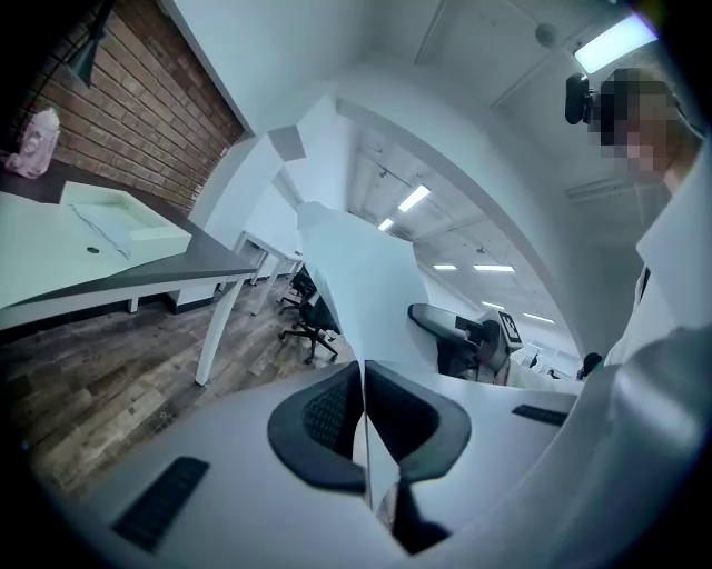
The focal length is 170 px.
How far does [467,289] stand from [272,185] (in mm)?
5934

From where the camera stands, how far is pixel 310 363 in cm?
152.1

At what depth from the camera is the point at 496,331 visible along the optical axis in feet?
0.60

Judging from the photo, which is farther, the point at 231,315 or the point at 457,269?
the point at 457,269

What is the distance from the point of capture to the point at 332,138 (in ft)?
5.80

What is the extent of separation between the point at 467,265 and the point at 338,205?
389.0 centimetres

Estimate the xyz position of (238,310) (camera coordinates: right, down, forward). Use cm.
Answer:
(-123.6, 30.5, 154.0)

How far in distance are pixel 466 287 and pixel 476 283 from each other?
0.42 metres

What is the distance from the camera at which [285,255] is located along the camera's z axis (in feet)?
5.50

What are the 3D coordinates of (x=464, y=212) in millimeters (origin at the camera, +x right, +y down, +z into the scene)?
(2153, -1384, 2929)

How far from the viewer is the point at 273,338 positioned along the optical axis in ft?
4.97

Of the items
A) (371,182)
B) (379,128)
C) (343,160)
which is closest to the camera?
(379,128)

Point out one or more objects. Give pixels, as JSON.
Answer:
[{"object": "paper", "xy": [353, 279]}]

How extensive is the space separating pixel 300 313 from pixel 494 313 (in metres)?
1.62

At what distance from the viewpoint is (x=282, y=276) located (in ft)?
11.69

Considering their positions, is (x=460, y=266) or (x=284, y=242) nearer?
(x=284, y=242)

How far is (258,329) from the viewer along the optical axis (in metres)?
1.50

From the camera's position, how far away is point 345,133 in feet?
6.47
